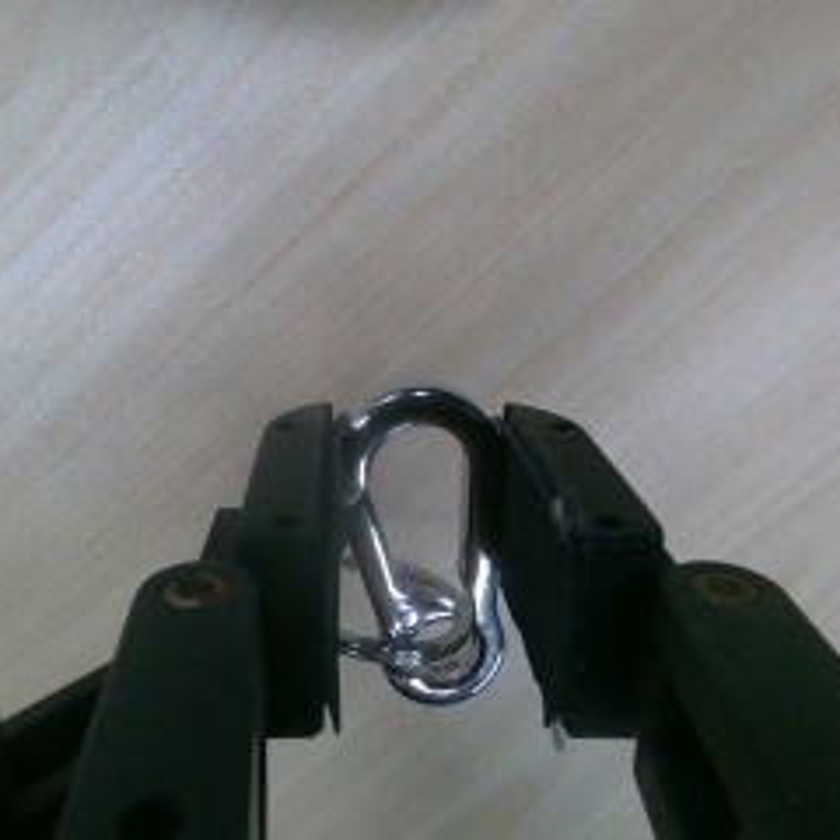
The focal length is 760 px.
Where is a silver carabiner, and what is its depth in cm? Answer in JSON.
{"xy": [442, 666], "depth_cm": 11.9}
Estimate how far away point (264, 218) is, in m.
0.134
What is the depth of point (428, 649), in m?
0.118
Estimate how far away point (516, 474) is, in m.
0.097
